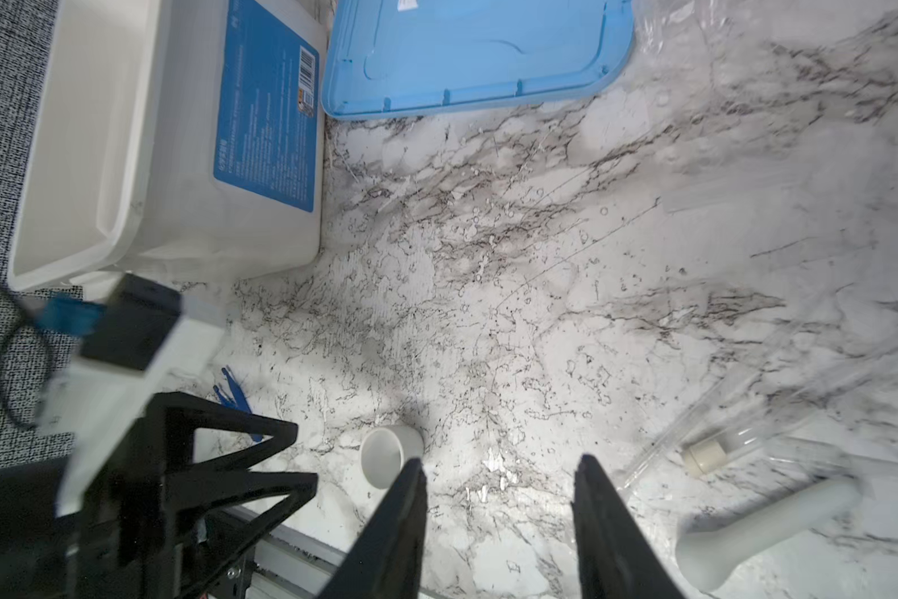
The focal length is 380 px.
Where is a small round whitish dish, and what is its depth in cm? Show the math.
Position in the image: (392, 444)
Edges: (363, 474), (412, 428)
Apparent span = √((412 − 363)² + (474 − 428)²) = 67 px
Actual span ≈ 5.2 cm
Distance = focal length × actual span ÷ apparent span = 380 × 5.2 ÷ 67 = 29.5 cm
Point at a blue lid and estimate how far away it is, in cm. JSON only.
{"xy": [475, 22], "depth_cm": 35.3}
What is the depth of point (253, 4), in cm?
37.0
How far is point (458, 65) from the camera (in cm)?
35.5
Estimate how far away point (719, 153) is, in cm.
24.8
